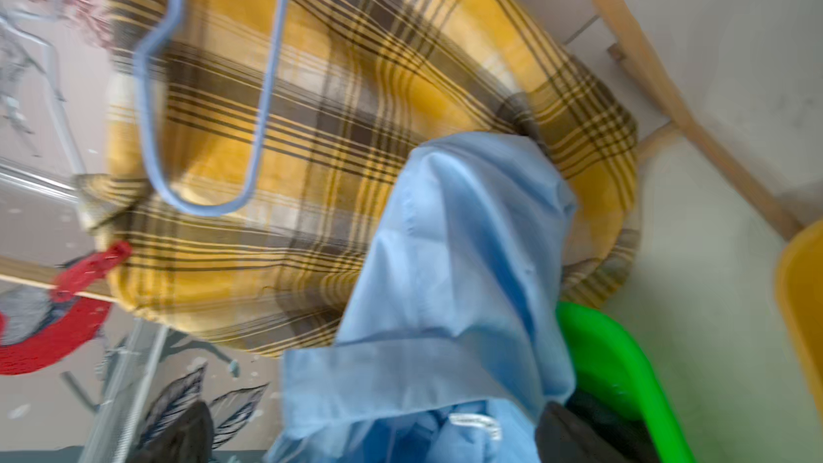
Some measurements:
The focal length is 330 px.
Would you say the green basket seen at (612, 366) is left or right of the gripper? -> That's right.
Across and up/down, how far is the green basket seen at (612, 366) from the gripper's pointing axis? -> Go 18.9 centimeters to the right and 12.1 centimeters down.
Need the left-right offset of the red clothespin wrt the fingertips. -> About 21.8 centimeters to the left, I think.
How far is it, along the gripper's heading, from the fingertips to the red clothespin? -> Looks like 15.2 centimeters.
